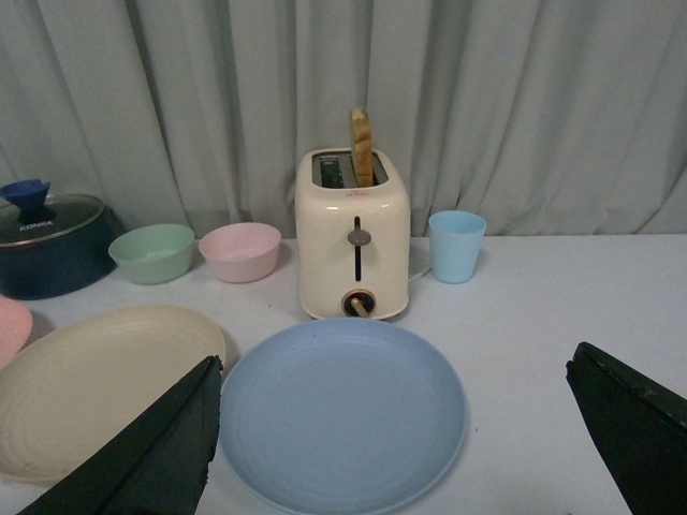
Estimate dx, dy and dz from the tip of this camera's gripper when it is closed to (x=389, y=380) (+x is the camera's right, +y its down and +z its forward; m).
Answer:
(0.038, 0.098, 0.337)

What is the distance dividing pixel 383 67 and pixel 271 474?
488 millimetres

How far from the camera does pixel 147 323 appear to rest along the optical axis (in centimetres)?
52.0

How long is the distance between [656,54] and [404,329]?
499mm

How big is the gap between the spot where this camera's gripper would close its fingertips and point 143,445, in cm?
5.1

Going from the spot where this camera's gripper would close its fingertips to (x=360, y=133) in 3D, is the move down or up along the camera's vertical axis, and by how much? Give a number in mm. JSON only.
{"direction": "up", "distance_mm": 170}

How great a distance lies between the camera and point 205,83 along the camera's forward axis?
56.8cm

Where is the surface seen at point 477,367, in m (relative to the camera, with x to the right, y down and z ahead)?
(0.145, 0.114, 0.465)

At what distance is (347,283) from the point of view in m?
0.48

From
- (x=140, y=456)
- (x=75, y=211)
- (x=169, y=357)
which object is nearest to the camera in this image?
(x=140, y=456)

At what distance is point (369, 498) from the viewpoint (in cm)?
33.1

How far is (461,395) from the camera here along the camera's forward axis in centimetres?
39.7

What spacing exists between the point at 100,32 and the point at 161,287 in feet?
1.11

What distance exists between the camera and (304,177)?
51.1cm

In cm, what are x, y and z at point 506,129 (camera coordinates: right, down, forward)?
(23.3, -19.2, 61.2)

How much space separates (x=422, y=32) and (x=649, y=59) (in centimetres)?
31.2

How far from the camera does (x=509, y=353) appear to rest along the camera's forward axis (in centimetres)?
48.3

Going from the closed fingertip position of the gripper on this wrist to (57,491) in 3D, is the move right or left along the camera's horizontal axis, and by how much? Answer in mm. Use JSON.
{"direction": "left", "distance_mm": 53}

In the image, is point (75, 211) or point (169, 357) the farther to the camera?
point (75, 211)

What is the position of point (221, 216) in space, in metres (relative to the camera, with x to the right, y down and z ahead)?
(-0.200, -0.076, 0.698)

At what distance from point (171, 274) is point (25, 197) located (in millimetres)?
215

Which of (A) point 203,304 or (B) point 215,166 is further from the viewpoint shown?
(B) point 215,166

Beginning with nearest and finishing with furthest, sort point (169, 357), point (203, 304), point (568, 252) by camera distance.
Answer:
point (169, 357) < point (203, 304) < point (568, 252)

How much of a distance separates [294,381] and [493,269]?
355 mm

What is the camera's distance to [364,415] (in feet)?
1.32

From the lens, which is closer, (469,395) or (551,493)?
(551,493)

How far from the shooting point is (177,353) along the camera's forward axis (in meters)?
0.48
